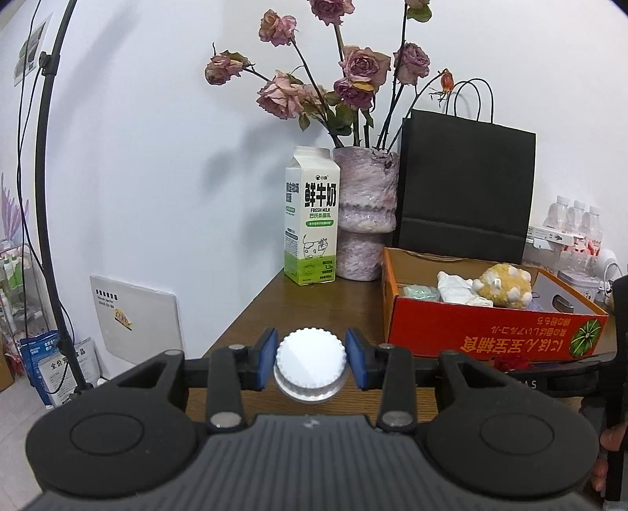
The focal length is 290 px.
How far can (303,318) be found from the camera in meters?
0.388

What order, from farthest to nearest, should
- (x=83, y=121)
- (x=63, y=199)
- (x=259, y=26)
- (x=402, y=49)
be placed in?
(x=63, y=199) → (x=83, y=121) → (x=259, y=26) → (x=402, y=49)

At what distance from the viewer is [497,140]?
0.418m

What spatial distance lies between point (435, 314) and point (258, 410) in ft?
0.645

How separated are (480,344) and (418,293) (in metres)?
0.102

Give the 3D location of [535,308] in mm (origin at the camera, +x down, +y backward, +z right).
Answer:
(65, -322, 313)

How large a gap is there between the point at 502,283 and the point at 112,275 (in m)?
1.043

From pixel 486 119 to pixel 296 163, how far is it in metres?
0.436

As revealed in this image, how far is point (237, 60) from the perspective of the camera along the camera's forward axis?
1.365 feet

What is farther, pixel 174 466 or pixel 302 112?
pixel 302 112

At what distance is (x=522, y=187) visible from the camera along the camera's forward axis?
421 millimetres

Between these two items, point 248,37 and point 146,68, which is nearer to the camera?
point 248,37

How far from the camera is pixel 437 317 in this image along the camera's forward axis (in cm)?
28.2

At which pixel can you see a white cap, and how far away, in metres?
(310,363), 0.130 metres

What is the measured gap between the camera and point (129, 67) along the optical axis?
613 millimetres

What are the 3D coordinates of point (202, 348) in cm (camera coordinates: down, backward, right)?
(25.8, -81.3, -33.2)

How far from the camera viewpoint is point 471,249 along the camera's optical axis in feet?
1.567

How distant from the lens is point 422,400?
0.772ft
